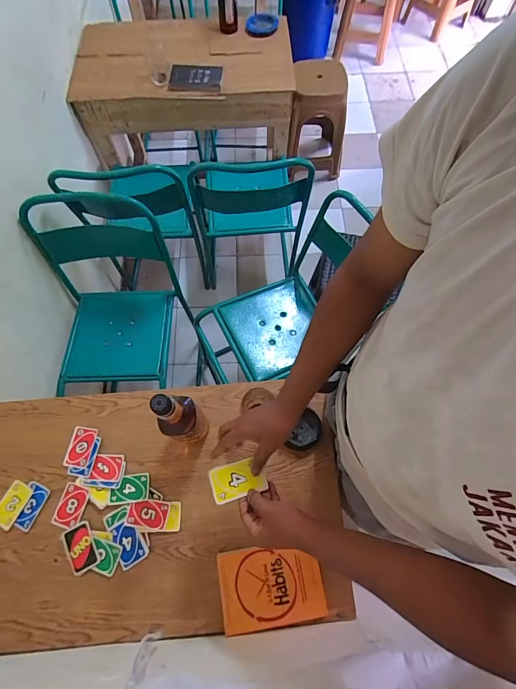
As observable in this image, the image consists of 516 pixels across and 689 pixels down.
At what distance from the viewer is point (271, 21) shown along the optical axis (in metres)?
1.354

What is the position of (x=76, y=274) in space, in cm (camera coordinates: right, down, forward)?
(-77.5, -30.1, 144.3)

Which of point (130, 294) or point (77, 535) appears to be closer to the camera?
point (77, 535)

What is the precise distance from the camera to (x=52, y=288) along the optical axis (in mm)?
1066

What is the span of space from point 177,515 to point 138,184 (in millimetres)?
883

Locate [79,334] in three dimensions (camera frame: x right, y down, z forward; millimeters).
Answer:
(-586, -31, 1104)

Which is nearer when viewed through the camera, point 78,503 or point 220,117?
point 78,503

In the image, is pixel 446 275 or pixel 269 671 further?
pixel 269 671

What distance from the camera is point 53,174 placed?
93.0cm

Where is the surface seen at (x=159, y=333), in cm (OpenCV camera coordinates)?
(-33.8, -3.7, 116.0)

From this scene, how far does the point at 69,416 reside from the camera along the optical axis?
2.528ft

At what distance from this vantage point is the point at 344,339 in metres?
0.486

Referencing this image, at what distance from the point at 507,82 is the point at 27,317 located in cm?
111.7

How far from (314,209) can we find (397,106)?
99.3 centimetres

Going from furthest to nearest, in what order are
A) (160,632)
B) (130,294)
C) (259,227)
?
(259,227) → (130,294) → (160,632)

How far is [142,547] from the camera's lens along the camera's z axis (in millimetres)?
678

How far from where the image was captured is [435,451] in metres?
0.283

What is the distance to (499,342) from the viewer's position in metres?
0.212

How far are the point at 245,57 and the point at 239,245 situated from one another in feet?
2.374

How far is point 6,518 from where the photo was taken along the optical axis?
0.693 m

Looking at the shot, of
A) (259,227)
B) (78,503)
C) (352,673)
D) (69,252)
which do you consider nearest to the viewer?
(352,673)

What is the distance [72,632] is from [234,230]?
1.205 metres

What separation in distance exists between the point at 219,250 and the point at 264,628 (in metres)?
1.445
